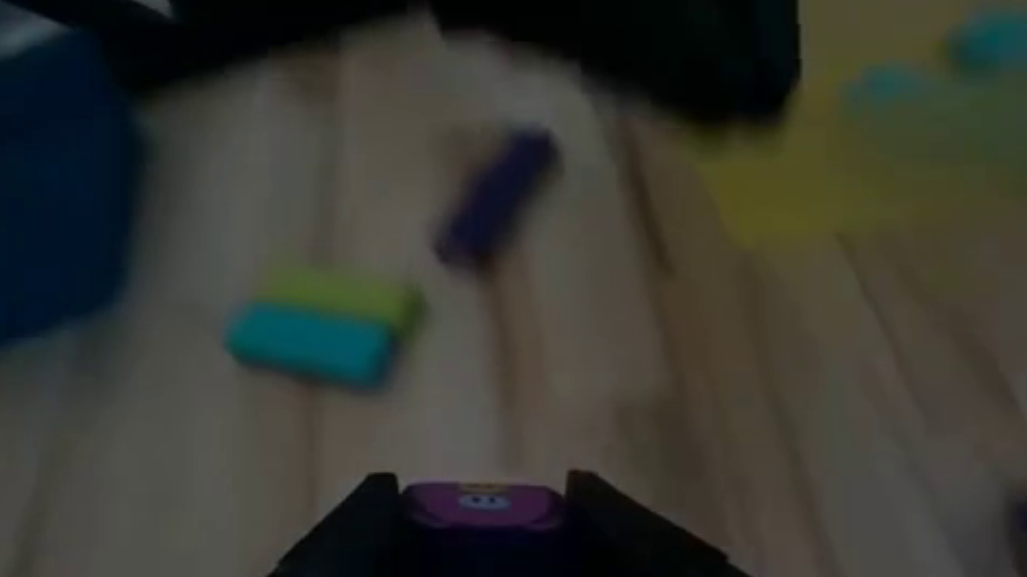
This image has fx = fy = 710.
Query: Suppose a fan blew on the yellow-green block at column 331, row 292 from the side that faces the centre of the picture. Which way would it get pushed, right or left? Return JSON.
Result: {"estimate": "left"}
Query: Suppose the yellow-green block at column 331, row 292 gets nudged to the right in the picture; would it end up more centred? Return JSON.
Result: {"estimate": "yes"}
